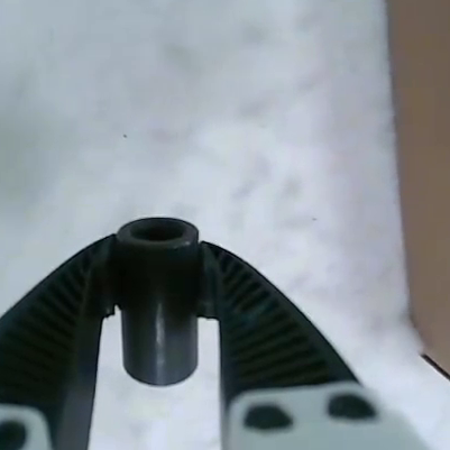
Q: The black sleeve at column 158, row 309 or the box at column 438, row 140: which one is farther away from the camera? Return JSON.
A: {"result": "box"}
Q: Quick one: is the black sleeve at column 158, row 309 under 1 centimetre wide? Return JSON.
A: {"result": false}
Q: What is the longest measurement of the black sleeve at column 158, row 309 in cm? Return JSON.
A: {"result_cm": 4.2}
